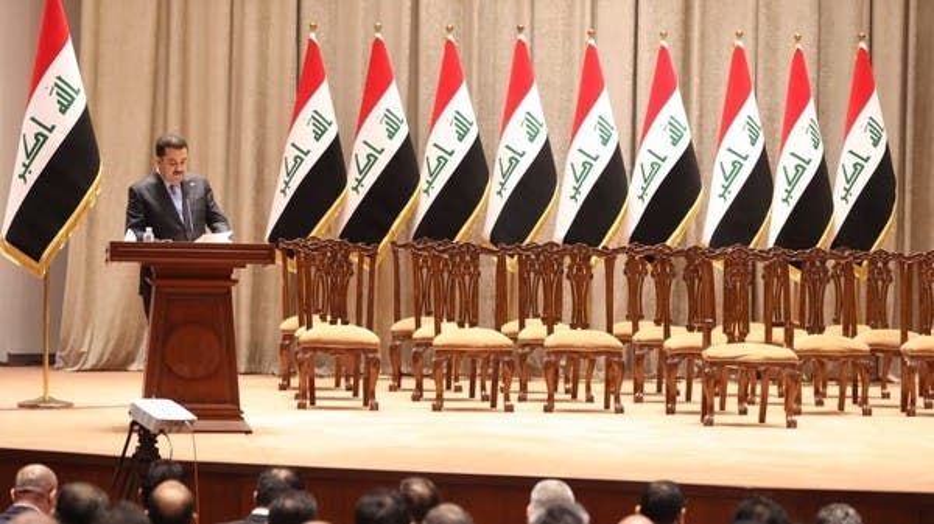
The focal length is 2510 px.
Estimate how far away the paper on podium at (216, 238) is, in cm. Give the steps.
Opposite edges: (195, 240), (232, 240)
Real size: about 16.8 cm
Size in pixels = 232 - 195 = 37 px
Distance from the camera = focal length * real size / size in pixels = 2510 * 16.8 / 37 = 1139.7 cm
